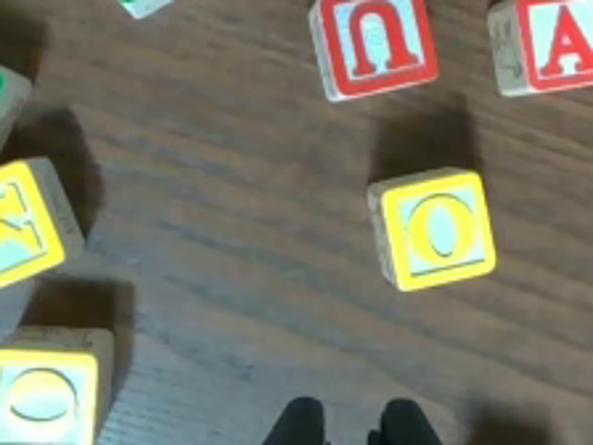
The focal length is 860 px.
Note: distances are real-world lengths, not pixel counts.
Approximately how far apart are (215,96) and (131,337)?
0.079m

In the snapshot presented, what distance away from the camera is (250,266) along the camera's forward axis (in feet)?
0.899

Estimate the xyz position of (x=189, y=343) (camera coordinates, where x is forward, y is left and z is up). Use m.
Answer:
(0.275, 0.033, -0.037)

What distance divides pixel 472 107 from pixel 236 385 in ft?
0.380

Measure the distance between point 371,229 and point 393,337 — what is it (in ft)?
0.117

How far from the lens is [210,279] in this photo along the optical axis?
0.274 m

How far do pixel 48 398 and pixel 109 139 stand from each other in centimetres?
7.8

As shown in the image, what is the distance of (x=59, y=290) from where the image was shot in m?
0.271

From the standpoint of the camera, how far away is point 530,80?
24.4 centimetres

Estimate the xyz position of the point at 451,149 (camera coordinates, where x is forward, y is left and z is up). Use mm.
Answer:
(275, -50, 24)

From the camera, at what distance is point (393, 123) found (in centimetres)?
27.2

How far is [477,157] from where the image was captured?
0.904 ft

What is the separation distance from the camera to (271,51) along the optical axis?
0.878ft

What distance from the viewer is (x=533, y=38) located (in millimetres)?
243

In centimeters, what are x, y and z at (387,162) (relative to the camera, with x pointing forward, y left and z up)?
(27.4, -3.0, 1.9)

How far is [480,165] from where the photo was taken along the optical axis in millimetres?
276

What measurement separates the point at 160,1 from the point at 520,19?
0.106m

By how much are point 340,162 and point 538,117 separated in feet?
0.219
